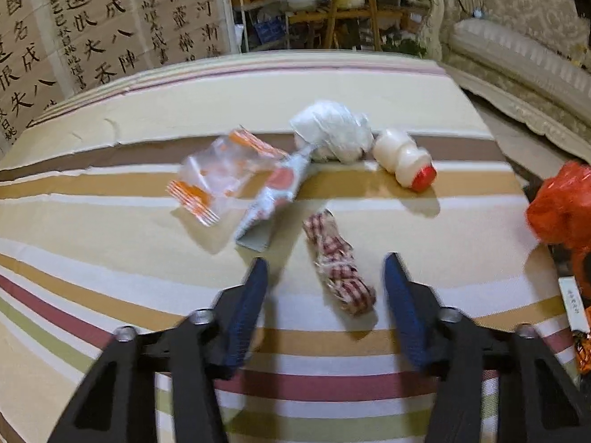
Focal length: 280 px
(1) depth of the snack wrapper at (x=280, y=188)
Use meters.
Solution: ~0.144m
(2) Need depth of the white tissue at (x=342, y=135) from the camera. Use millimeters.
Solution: ~159mm
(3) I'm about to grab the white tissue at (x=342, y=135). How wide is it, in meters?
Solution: ~0.035m
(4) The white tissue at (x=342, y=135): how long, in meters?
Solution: ~0.051m
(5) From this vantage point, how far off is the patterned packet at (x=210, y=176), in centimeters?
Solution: ~15.1cm
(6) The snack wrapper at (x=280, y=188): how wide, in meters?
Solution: ~0.017m
